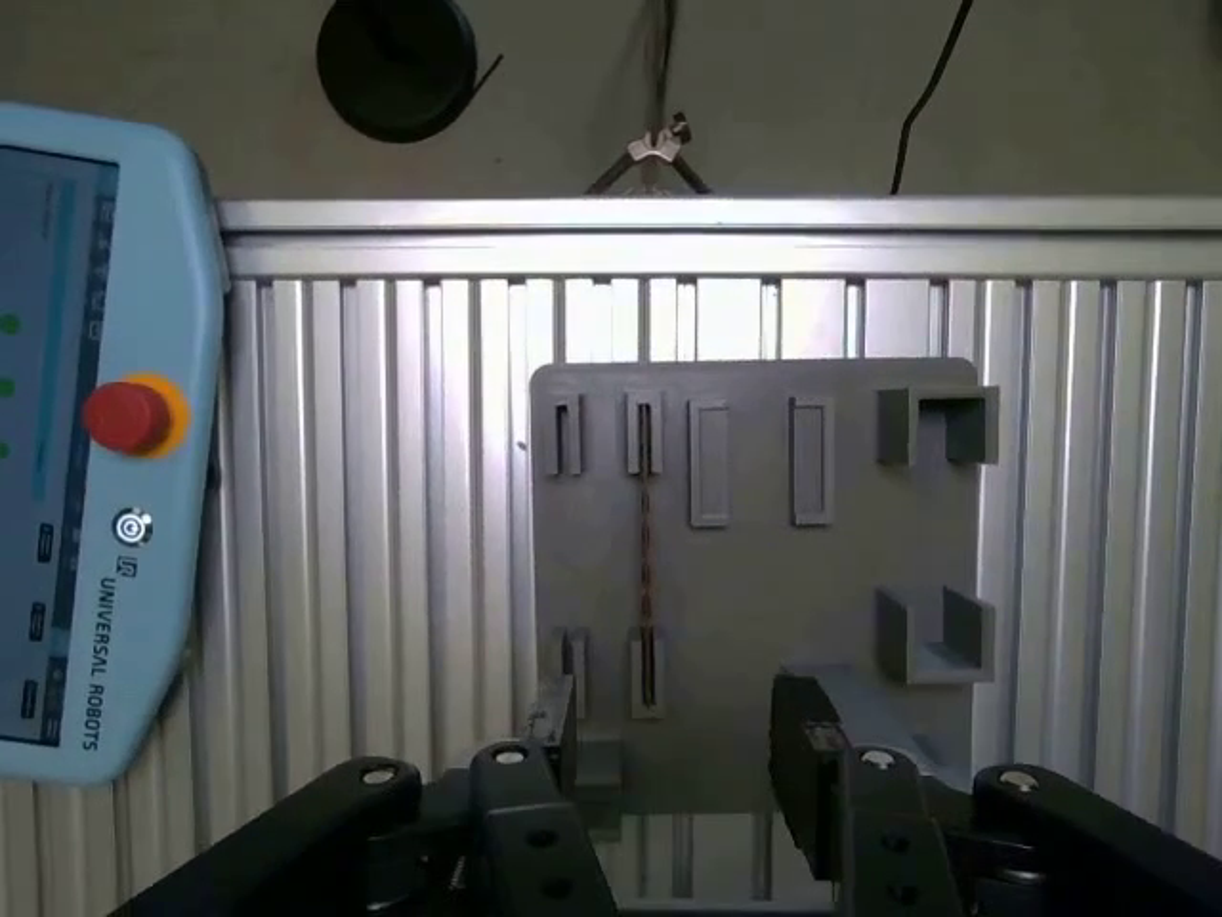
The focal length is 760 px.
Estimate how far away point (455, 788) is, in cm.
11.5
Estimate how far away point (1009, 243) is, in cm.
35.1
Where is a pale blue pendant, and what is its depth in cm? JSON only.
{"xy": [79, 633], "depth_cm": 33.2}
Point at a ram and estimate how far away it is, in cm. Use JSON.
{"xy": [646, 554], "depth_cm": 35.1}
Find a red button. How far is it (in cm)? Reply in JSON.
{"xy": [130, 419], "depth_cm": 30.7}
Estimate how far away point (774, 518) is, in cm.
35.1
